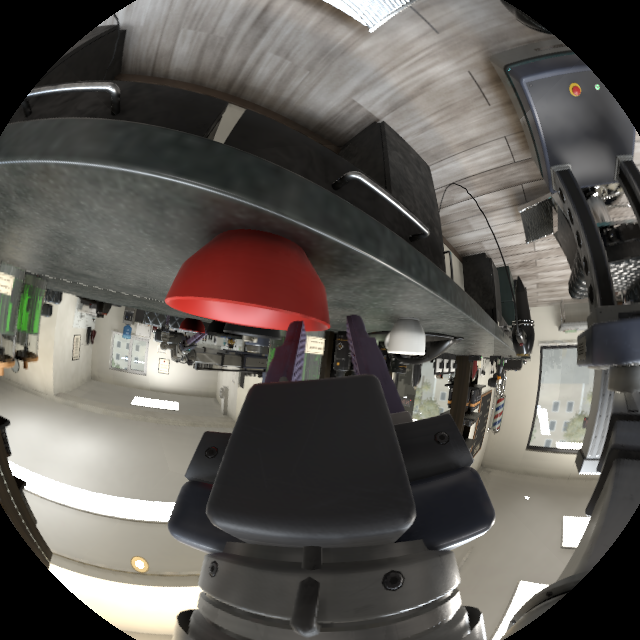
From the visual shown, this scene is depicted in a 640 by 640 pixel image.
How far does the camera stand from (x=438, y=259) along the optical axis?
0.337 metres

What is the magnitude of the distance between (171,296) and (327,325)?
9.5cm

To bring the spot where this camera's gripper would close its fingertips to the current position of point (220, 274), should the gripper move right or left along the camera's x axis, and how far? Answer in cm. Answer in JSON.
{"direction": "left", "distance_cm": 5.3}

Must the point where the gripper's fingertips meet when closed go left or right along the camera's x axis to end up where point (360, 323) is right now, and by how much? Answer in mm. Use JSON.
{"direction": "right", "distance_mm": 23}

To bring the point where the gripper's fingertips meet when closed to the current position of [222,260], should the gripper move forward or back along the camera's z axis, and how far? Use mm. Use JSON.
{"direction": "back", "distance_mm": 66}

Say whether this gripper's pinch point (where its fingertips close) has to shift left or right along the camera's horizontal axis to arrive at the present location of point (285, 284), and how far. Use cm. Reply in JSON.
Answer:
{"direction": "left", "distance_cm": 2.2}

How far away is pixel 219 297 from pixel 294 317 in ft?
0.355

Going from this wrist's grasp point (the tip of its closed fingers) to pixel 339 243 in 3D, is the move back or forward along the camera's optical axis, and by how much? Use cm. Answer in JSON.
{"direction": "back", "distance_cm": 3.3}

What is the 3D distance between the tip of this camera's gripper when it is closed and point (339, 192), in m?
0.146

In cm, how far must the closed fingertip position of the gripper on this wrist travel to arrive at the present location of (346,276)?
5.4

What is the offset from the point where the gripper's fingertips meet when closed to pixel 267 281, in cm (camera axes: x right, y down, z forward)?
(-3.0, -2.5, -6.3)

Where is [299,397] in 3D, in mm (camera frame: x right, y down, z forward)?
(-4, 16, 45)

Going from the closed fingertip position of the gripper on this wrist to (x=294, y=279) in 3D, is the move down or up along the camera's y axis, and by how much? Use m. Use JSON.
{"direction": "up", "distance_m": 0.027}

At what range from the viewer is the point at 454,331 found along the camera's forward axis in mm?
417

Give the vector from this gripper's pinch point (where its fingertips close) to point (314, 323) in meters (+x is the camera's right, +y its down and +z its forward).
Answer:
(-0.009, -0.003, 0.014)

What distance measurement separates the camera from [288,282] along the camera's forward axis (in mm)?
112

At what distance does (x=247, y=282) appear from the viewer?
0.101m

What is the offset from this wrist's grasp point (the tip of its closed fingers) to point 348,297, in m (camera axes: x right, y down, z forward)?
(0.029, -0.033, 0.093)

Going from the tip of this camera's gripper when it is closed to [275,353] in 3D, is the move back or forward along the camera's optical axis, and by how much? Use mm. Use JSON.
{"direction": "back", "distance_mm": 43}

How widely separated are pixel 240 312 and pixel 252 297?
114 millimetres
